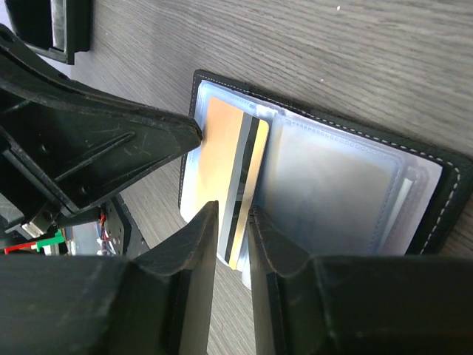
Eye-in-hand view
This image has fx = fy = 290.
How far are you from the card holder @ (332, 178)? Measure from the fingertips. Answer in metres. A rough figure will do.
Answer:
0.06
